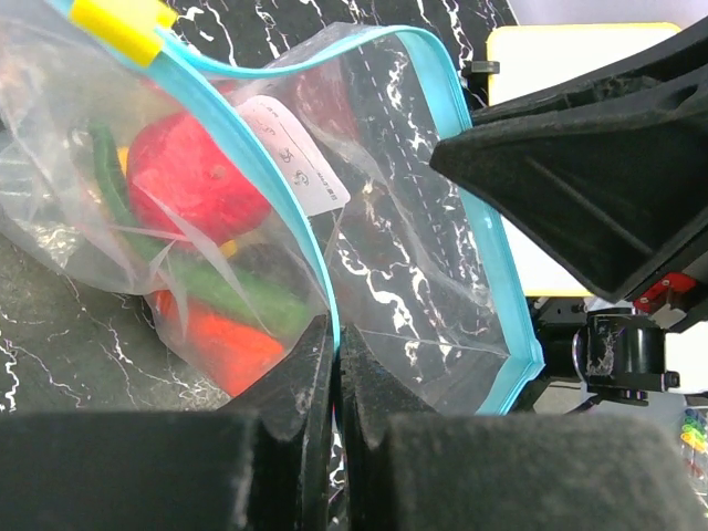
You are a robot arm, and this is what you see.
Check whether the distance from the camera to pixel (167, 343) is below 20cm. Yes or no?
no
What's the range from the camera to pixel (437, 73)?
0.17m
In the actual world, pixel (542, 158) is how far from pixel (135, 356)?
0.29m
